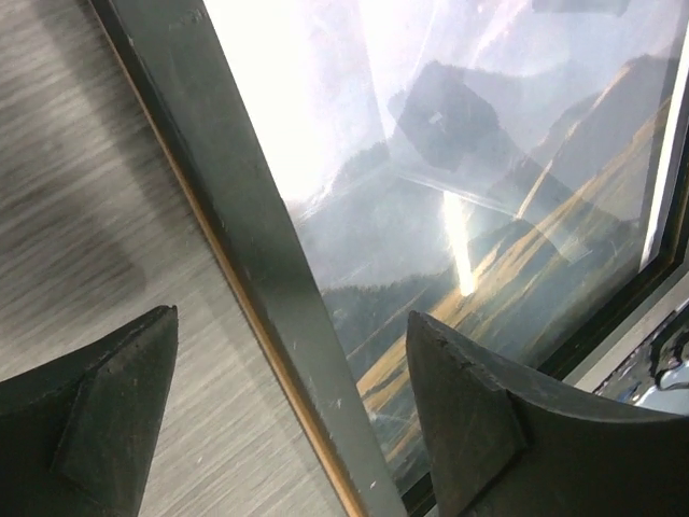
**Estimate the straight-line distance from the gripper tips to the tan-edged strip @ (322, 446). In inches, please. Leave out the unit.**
3.7

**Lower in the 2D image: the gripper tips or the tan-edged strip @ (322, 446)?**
the tan-edged strip @ (322, 446)

